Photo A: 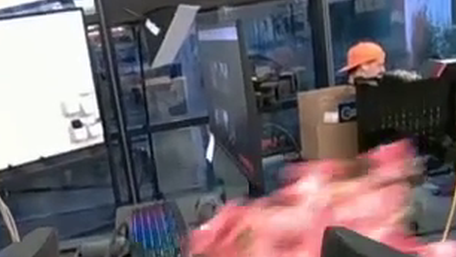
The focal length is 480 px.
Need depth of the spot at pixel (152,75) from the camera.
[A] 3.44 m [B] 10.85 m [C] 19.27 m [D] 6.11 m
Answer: A
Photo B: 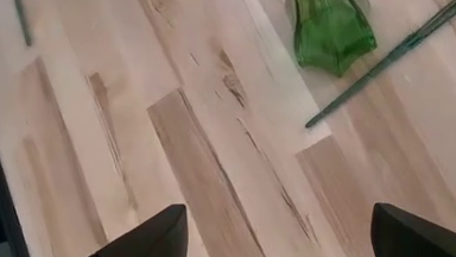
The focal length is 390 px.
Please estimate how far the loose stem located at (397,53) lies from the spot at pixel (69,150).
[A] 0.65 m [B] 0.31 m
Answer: B
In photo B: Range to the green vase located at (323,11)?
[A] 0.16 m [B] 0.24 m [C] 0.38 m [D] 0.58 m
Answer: B
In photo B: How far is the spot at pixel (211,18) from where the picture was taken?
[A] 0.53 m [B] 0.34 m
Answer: B
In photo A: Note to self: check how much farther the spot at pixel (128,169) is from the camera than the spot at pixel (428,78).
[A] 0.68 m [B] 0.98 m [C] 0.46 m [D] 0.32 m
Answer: B
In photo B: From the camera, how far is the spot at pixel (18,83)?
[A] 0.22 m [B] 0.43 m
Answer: B
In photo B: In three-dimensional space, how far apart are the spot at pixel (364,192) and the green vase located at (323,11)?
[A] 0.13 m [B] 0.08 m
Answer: A
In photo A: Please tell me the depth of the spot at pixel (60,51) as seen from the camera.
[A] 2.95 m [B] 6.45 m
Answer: A
